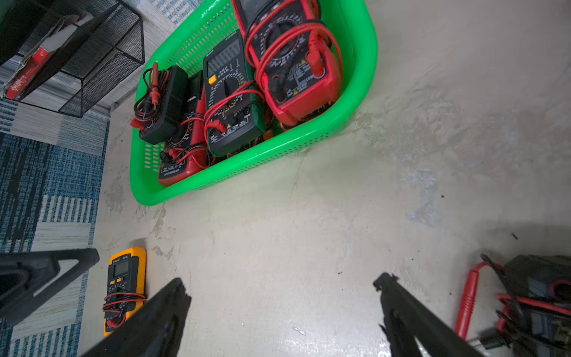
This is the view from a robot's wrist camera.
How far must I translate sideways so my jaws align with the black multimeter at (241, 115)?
left 5.1 cm
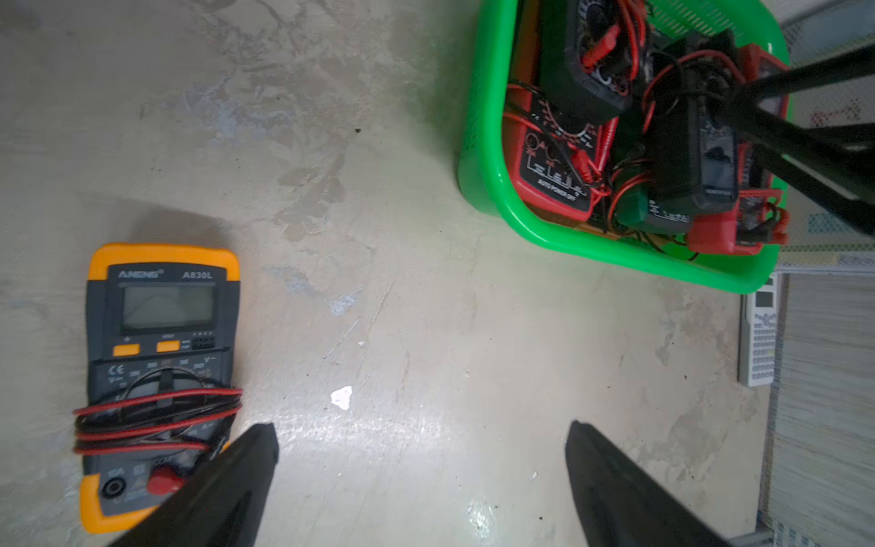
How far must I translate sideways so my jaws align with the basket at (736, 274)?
right 31.6 cm
